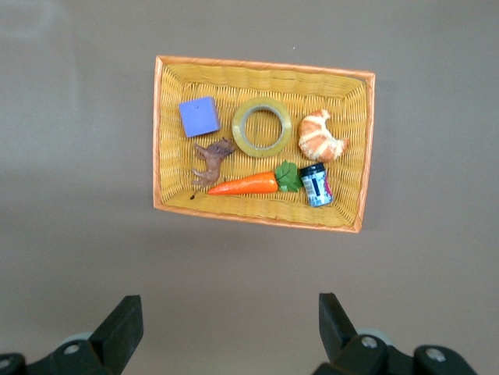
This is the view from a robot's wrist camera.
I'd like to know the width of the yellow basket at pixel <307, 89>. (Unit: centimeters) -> 39.9 cm
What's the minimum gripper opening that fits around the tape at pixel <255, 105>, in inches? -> 4.5 in
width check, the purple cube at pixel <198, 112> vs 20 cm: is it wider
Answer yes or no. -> No
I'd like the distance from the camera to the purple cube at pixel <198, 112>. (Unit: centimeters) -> 55.5 cm
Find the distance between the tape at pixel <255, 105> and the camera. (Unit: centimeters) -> 58.3 cm
